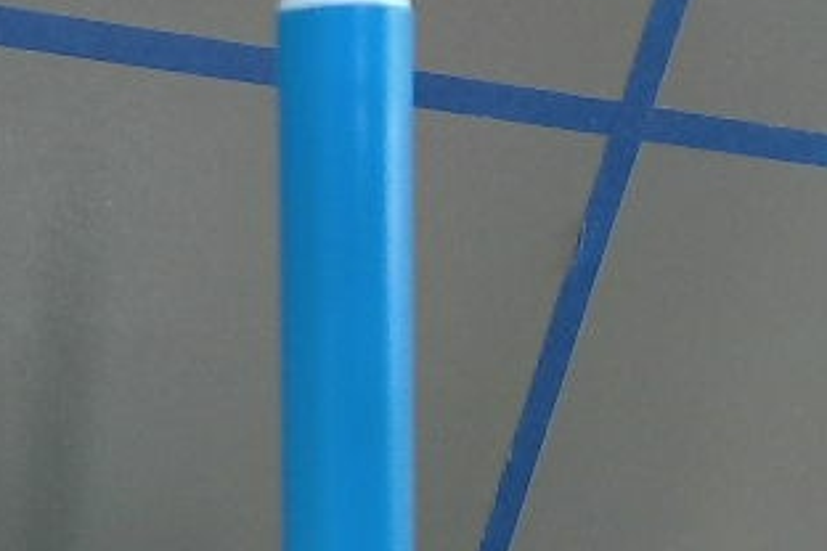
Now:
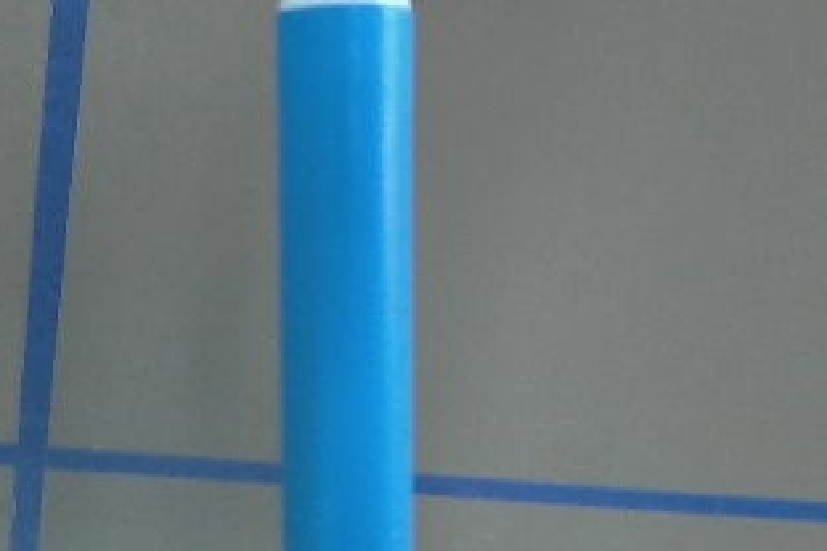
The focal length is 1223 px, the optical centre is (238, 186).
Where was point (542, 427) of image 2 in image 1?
out of view
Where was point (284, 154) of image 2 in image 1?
moved
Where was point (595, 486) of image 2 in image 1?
out of view
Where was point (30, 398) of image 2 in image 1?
out of view
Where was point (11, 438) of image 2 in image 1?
out of view
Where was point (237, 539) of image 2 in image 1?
out of view
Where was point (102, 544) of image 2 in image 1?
out of view
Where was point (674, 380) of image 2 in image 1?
out of view
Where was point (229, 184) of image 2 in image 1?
out of view
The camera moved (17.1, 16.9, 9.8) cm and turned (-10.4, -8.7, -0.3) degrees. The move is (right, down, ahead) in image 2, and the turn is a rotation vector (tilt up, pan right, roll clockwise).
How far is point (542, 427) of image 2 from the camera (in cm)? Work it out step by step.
Same point in image 1: out of view, so can't triangulate
Estimated depth ≈ 42.0 cm
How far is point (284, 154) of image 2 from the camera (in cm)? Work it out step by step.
Same point in image 1: it moved, so can't triangulate
Estimated depth ≈ 13.3 cm
